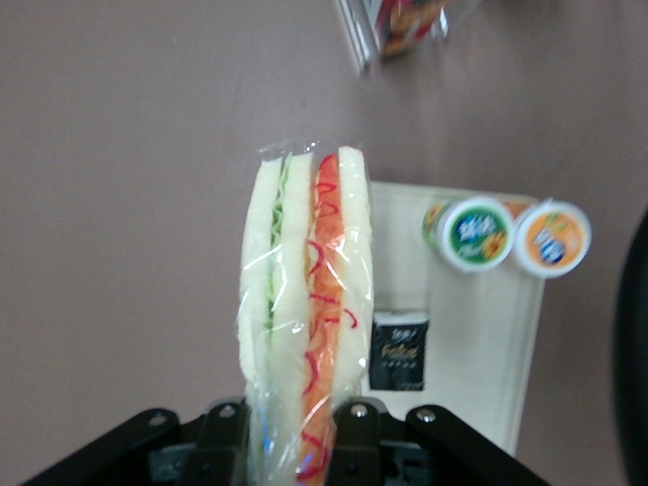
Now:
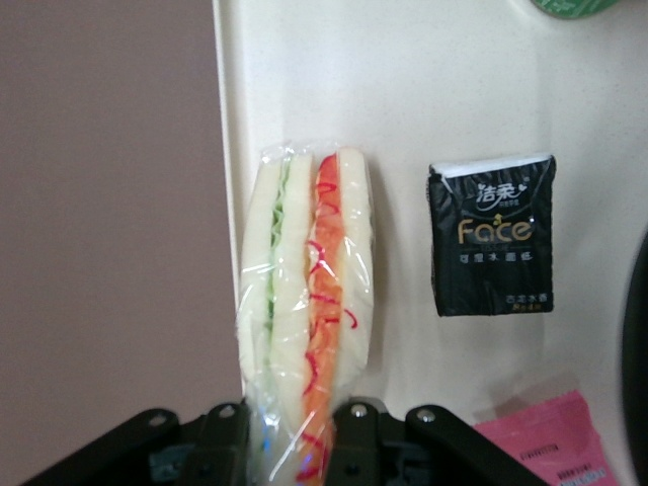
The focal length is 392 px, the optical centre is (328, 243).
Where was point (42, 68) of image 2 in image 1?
[148, 221]
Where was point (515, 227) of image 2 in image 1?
[409, 351]
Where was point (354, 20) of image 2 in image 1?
hidden
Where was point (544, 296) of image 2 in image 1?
[420, 384]
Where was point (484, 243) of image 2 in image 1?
[394, 357]
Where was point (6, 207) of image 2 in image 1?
[103, 298]
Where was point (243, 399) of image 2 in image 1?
on the gripper
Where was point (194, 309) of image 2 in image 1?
[226, 373]
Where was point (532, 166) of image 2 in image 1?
[418, 325]
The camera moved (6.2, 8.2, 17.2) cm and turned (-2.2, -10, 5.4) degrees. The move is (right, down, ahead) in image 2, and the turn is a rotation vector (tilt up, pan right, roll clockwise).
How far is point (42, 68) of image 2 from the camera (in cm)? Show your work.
Match in image 1: (148, 221)
Lens distortion: small
Corrected for the turn = (148, 221) rotated by (2.2, 10, -5.4) degrees = (223, 221)
Shift in x = 223 - 42 = 181 px
Pixels from centre = 223 - 328 = -105 px
Depth = (focal length · move right - pixels from centre · move ahead) / shift = (392 · 6.2 - (-105) · 17.2) / 181 = (2430.4 - (-1806)) / 181 = 4236.4 / 181 = 23.4 cm
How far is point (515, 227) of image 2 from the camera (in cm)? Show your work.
Match in image 1: (409, 351)
Lens distortion: small
Corrected for the turn = (409, 351) rotated by (2.2, 10, -5.4) degrees = (492, 329)
Shift in y = 329 - 227 = 102 px
Pixels from centre = 329 - 243 = 86 px
Depth = (focal length · move down - pixels from centre · move ahead) / shift = (392 · 8.2 - 86 · 17.2) / 102 = (3214.4 - 1479.2) / 102 = 1735.2 / 102 = 17.0 cm
